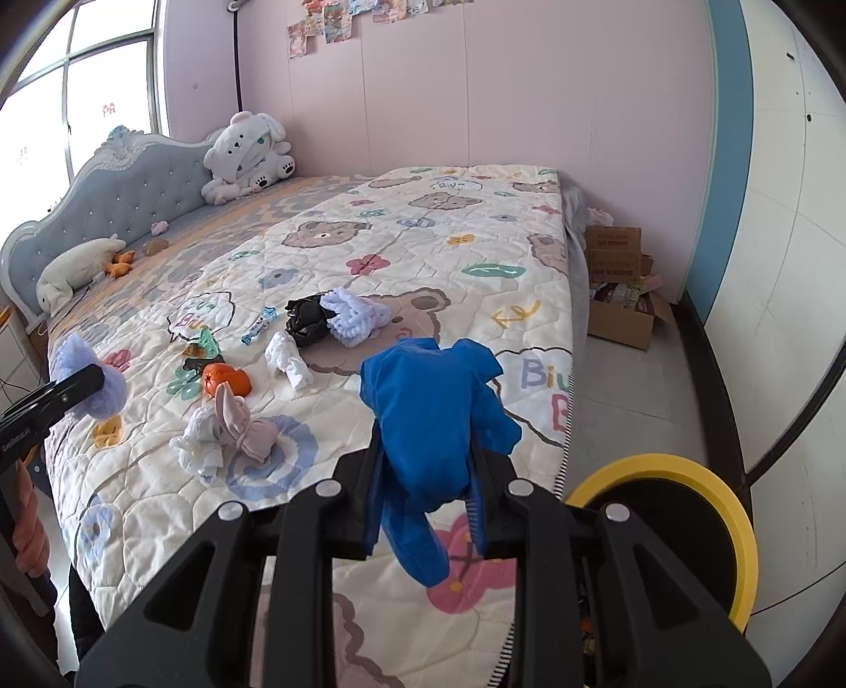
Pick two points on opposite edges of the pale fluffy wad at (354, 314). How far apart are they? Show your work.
True span ≈ 7.0 cm
Opposite edges: (337, 288), (370, 336)
Span in pixels = sqrt((370 - 337)^2 + (336 - 288)^2) = 58 px
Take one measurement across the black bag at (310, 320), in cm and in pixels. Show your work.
True span ≈ 6.0 cm
Opposite edges: (304, 297), (316, 343)
Span in pixels = sqrt((316 - 304)^2 + (343 - 297)^2) = 48 px
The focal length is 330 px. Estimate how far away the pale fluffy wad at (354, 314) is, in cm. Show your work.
Depth = focal length * true span / span in pixels = 330 * 7.0 / 58 = 39.8 cm
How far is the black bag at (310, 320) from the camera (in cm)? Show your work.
Depth = focal length * true span / span in pixels = 330 * 6.0 / 48 = 41.2 cm
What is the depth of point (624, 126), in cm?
100.6
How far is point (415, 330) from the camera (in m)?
0.41
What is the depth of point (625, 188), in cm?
118.6
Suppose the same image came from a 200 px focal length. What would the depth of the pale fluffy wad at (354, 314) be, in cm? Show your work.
Depth = focal length * true span / span in pixels = 200 * 7.0 / 58 = 24.1 cm
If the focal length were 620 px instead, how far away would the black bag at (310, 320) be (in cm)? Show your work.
Depth = focal length * true span / span in pixels = 620 * 6.0 / 48 = 77.5 cm
